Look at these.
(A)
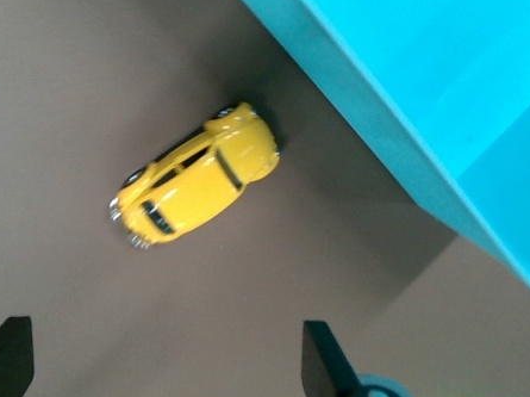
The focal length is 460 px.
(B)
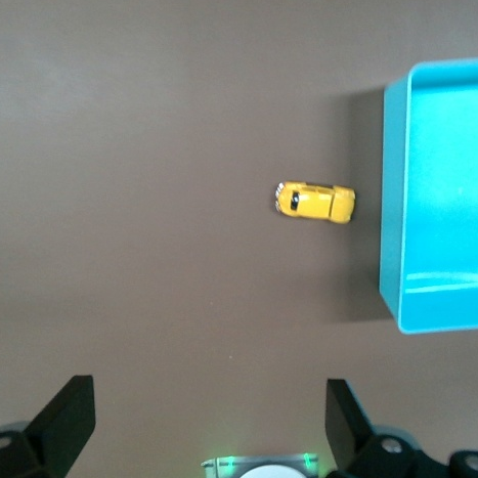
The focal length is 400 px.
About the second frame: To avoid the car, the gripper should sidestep left.
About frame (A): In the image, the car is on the left.
